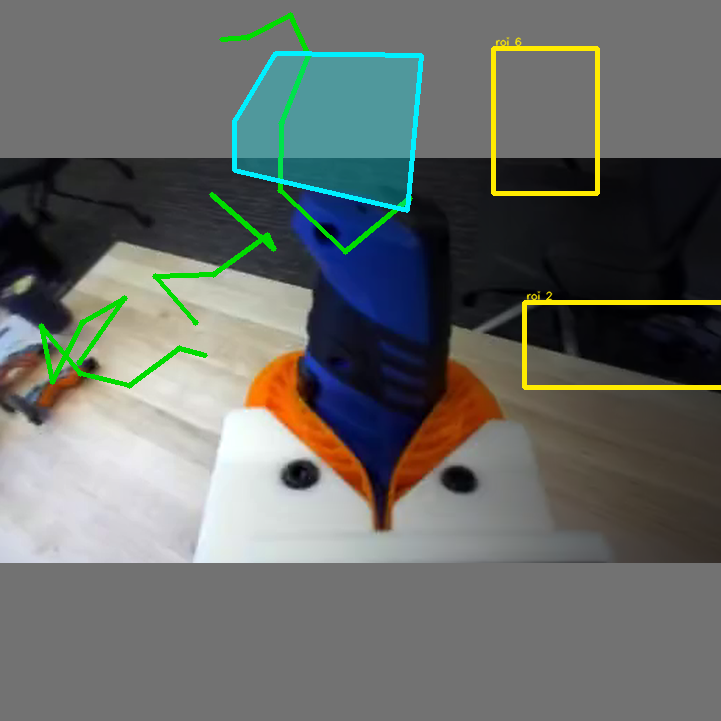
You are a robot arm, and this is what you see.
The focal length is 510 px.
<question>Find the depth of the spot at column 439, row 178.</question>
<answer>about 2387 mm</answer>
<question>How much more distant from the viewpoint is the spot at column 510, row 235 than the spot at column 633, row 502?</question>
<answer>about 807 mm</answer>
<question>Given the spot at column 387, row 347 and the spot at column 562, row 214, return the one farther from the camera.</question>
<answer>the spot at column 562, row 214</answer>
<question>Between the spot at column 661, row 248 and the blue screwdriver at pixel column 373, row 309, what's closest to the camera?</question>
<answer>the blue screwdriver at pixel column 373, row 309</answer>
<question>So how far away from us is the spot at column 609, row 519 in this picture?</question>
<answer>about 522 mm</answer>
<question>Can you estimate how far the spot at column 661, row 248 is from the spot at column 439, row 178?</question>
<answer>about 1501 mm</answer>
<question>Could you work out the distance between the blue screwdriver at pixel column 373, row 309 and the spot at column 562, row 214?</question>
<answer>about 1359 mm</answer>
